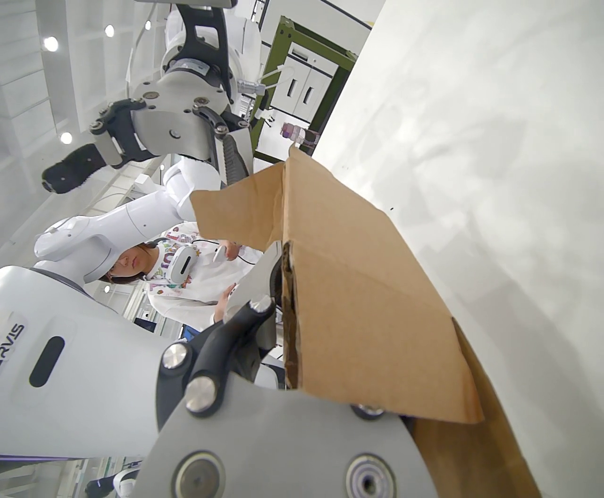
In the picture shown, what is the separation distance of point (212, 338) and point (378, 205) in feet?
0.953

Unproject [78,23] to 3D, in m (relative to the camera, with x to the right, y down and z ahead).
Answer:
(-3.380, -3.239, 2.944)

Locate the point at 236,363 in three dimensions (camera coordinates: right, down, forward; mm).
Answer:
(-20, 40, 69)

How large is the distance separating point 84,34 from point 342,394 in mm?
5611

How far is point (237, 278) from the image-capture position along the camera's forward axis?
2.994ft

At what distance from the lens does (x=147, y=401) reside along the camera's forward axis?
35.8cm

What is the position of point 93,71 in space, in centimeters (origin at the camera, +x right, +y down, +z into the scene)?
(-358.4, -285.8, 357.4)

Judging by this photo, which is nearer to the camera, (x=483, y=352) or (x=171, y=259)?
(x=483, y=352)

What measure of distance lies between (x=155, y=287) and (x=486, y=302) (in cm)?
95.1

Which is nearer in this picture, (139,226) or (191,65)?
(191,65)

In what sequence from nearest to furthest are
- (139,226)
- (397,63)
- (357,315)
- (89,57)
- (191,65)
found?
(357,315) → (191,65) → (397,63) → (139,226) → (89,57)

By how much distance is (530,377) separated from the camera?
0.416 ft

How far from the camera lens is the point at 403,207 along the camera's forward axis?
269 millimetres

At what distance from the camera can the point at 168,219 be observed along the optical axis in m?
0.487

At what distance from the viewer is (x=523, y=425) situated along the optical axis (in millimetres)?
122

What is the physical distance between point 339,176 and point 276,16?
46.39 inches

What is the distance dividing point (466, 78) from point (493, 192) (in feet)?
0.427

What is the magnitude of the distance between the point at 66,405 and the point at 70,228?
317 millimetres

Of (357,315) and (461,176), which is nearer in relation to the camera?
(357,315)

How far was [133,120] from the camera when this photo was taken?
0.513ft

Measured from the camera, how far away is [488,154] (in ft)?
0.603

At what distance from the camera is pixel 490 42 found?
7.51 inches

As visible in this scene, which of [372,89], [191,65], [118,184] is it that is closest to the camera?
[191,65]
